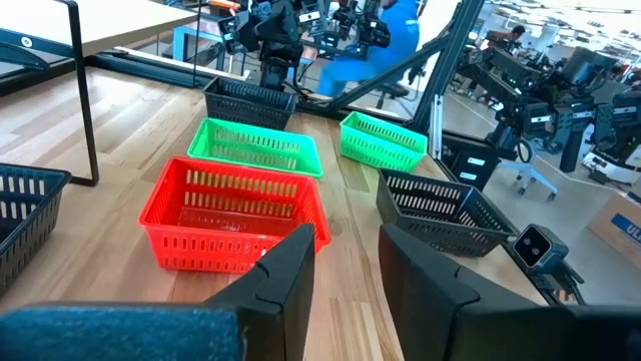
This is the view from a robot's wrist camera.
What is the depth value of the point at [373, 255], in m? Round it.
Around 0.38 m.
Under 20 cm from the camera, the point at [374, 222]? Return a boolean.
False
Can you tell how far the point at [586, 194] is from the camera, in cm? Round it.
Somewhere near 342 cm.
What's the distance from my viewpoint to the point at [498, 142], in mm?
Its depth is about 844 mm.
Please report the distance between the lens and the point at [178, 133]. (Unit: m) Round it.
It's 0.51 m away.
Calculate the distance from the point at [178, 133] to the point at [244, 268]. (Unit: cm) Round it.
About 31 cm.
